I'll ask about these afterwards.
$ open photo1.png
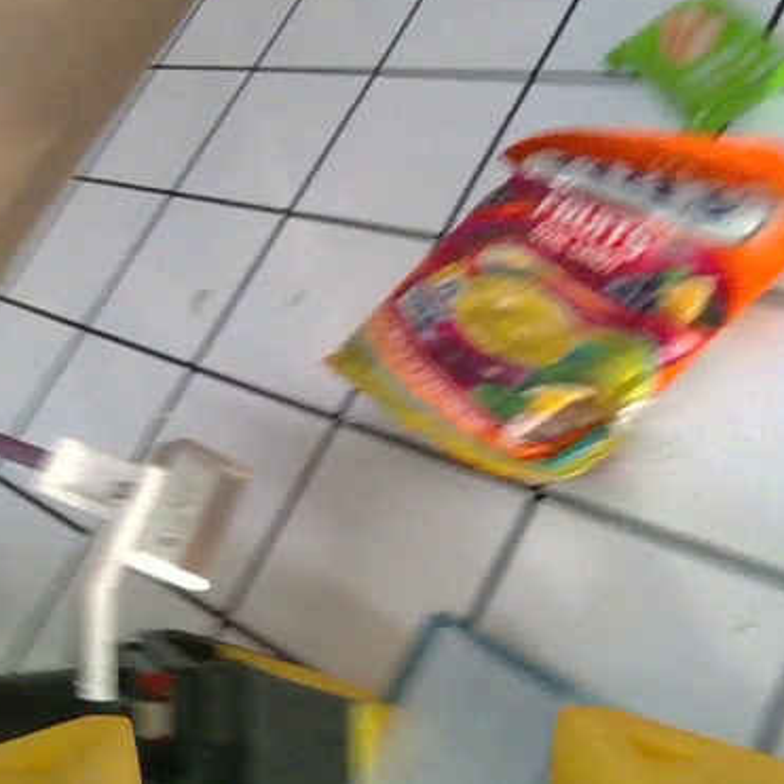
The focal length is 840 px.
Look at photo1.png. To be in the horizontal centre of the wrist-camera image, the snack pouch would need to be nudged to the left.
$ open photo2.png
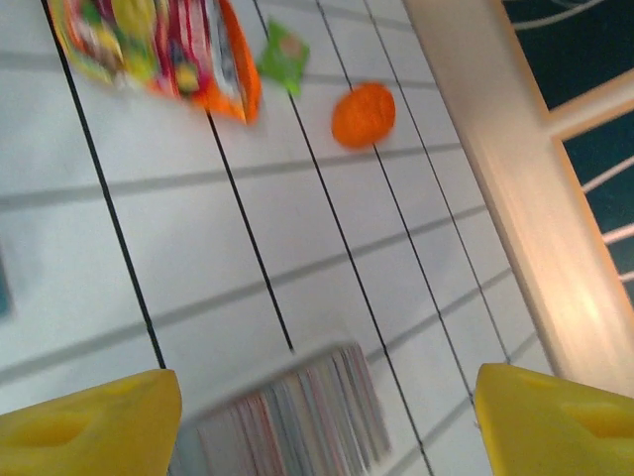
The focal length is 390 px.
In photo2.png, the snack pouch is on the left.
